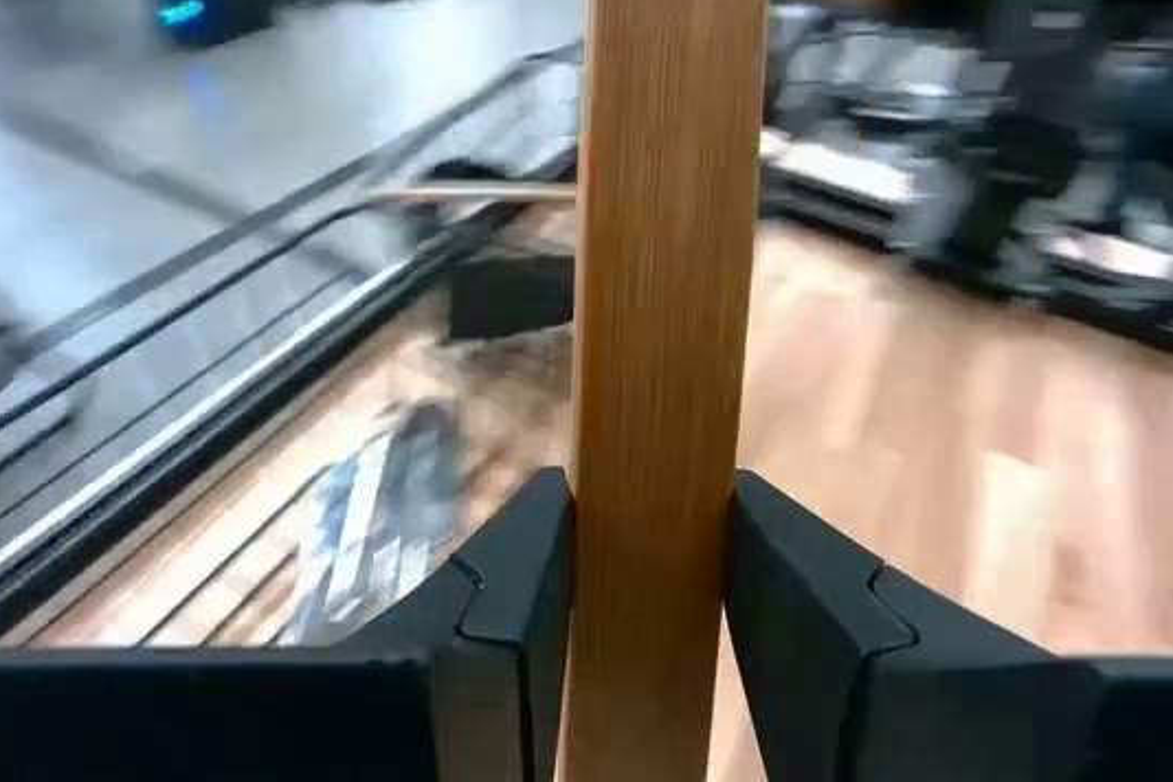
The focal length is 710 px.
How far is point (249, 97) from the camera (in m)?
2.783
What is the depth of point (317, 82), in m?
2.942
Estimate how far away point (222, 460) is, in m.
0.411
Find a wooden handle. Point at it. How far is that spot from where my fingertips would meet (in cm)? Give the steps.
Where the fingertips would meet: at (646, 517), depth ≈ 11.0 cm
Wooden handle: at (675, 47), depth ≈ 8.6 cm
Ahead = object depth - fingertip depth = 8.6 - 11.0 = -2.4 cm
Right of the fingertips ≈ 0.1 cm
Down from the fingertips ≈ -6.1 cm
Total distance = √(ahead² + right² + down²) = √((-2.4)² + 0.1² + (-6.1)²) = 6.6 cm
